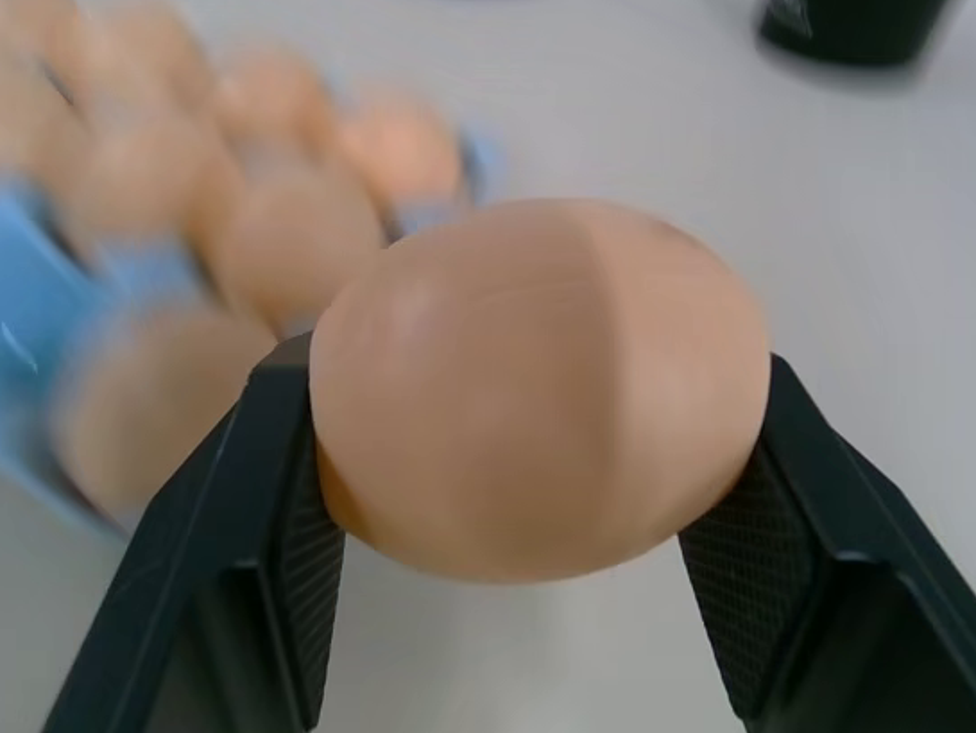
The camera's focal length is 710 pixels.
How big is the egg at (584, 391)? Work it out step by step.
Actual size ≈ 4.5 cm
Edges: (310, 391), (767, 391)
Size in pixels = 767 - 310 = 457 px
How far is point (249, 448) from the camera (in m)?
0.066
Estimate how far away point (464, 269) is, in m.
0.069
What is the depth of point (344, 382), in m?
0.069
